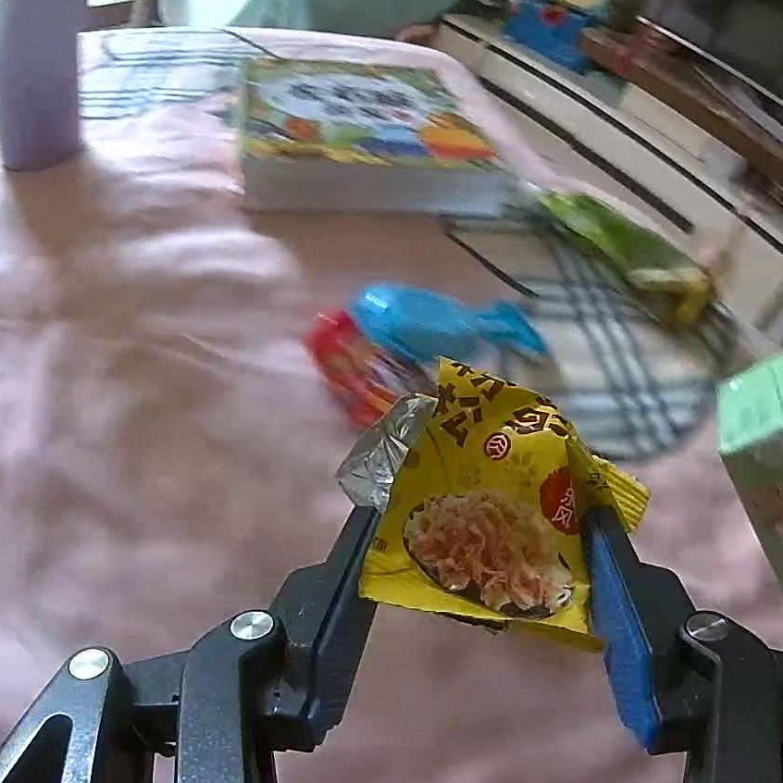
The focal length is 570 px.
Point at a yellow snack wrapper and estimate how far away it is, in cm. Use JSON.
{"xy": [496, 508], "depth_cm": 10.5}
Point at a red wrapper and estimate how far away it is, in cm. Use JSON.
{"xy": [357, 369], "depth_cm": 20.1}
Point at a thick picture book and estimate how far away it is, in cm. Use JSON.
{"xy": [357, 138], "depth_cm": 29.9}
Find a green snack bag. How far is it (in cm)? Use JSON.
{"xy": [625, 249], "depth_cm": 31.6}
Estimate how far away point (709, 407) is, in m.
0.278
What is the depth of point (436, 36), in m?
1.416
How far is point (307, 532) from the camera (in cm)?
17.7
